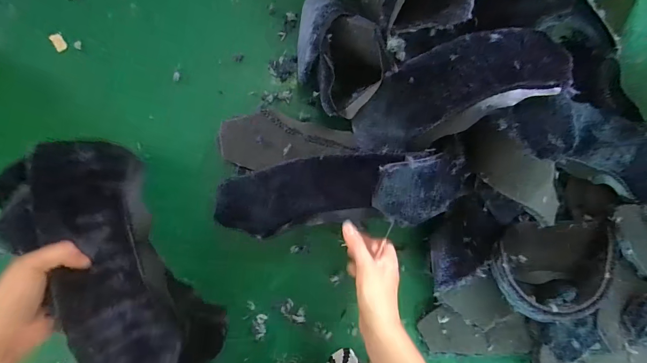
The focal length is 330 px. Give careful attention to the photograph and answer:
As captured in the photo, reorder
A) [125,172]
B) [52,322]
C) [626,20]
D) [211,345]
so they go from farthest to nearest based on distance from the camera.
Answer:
1. [626,20]
2. [211,345]
3. [125,172]
4. [52,322]

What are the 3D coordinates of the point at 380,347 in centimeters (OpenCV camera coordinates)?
(5.9, 17.0, 33.9)

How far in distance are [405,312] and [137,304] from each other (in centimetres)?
37.1

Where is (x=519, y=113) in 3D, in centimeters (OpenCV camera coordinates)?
(22.4, -7.8, 37.2)

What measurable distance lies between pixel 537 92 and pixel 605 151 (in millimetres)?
201

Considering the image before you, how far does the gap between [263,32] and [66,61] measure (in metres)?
0.274

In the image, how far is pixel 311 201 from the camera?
0.475 m

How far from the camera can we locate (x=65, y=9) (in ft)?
1.541

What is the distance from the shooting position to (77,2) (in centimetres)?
47.0

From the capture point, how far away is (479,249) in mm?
456

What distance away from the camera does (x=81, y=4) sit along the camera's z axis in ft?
1.547

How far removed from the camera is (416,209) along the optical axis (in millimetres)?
408

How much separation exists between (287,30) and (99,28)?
0.261 m

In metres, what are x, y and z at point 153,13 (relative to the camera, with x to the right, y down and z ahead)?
(-0.244, -0.243, 0.487)

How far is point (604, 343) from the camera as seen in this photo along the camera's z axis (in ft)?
1.676

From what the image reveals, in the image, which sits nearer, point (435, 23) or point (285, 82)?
point (435, 23)

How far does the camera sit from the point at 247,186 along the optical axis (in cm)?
48.0

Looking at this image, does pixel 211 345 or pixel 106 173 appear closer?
pixel 106 173

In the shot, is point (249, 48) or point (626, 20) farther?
point (626, 20)

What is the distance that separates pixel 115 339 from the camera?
1.089 feet

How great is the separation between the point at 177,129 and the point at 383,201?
1.040 feet

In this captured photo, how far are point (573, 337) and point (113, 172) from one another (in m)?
0.677

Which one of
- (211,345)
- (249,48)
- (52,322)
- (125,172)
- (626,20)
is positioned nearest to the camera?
(52,322)
